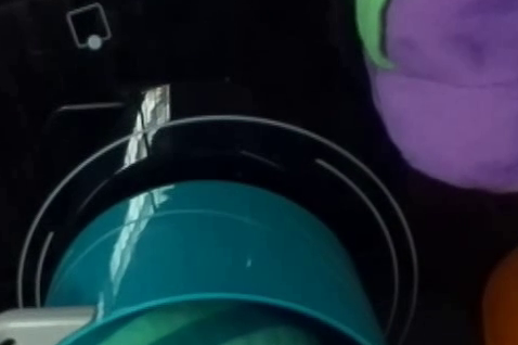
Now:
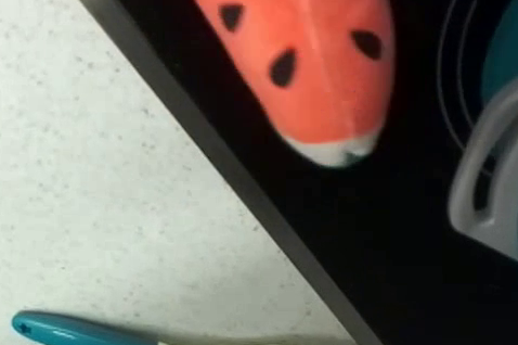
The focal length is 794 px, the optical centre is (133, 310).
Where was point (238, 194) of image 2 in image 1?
out of view
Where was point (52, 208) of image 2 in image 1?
out of view
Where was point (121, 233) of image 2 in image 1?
out of view
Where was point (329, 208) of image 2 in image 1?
out of view
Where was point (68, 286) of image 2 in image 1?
out of view
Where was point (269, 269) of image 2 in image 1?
out of view
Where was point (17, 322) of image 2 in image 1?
out of view
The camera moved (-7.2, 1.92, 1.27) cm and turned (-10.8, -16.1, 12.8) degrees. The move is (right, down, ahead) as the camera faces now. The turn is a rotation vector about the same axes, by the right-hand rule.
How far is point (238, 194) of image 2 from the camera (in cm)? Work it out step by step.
Match in image 1: out of view, so can't triangulate
Depth ≈ 32.0 cm
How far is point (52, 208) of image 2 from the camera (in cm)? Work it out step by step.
Match in image 1: out of view, so can't triangulate
Depth ≈ 34.0 cm
